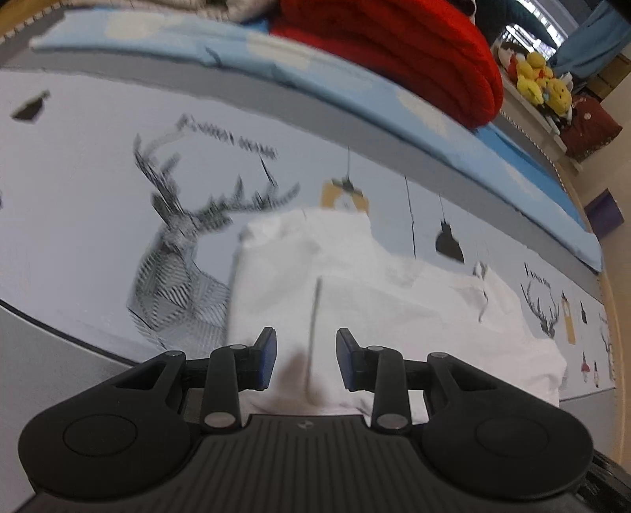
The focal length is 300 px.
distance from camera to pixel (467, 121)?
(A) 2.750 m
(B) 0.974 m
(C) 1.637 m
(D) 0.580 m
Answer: (D)
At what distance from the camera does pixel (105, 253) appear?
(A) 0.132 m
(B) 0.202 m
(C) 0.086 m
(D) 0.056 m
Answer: (B)
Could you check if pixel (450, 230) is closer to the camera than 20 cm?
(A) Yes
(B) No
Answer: (B)
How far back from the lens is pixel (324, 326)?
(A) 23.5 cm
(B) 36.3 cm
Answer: (A)
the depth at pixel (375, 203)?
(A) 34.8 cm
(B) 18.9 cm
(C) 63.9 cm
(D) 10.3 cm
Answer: (A)
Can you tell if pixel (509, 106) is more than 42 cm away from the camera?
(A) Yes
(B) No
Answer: (A)
